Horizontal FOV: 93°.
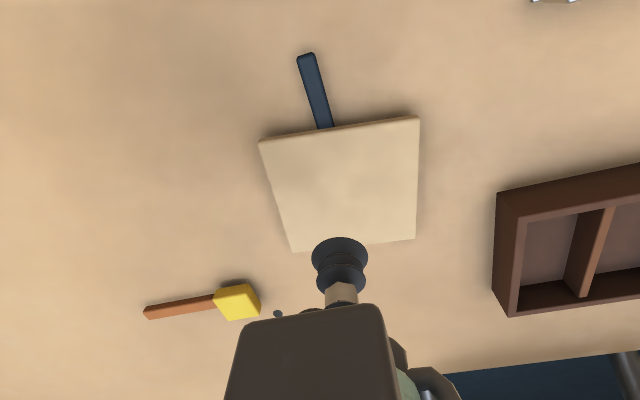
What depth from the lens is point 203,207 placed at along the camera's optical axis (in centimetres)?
20.9

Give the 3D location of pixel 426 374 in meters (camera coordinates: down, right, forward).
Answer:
(0.048, 0.029, 0.083)

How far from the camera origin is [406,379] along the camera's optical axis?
0.078m

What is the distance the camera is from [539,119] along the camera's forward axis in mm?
172

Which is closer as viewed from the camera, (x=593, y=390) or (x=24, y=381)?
(x=24, y=381)

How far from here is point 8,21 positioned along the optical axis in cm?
14.7

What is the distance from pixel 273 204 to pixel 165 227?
83mm

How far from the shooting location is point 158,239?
22.6cm

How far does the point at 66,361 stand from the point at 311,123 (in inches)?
14.87

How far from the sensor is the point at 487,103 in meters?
0.167

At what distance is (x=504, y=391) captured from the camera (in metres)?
2.028

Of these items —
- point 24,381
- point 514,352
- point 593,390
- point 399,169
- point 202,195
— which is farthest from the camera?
point 593,390

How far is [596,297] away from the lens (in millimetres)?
219

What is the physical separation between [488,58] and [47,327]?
0.422 m

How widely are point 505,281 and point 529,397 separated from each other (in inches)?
102.80

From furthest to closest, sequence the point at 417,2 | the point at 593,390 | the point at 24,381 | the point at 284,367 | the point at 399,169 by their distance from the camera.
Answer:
1. the point at 593,390
2. the point at 24,381
3. the point at 399,169
4. the point at 417,2
5. the point at 284,367

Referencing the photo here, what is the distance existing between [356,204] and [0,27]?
205 mm

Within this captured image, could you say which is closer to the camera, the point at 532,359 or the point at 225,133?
the point at 225,133

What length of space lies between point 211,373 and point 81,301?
154 mm

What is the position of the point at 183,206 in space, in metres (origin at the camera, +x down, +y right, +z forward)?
(0.004, -0.094, 0.208)

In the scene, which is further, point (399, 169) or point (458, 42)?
point (399, 169)

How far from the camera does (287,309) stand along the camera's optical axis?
0.271m

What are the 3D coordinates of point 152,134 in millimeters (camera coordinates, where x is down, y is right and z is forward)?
(-39, -99, 179)
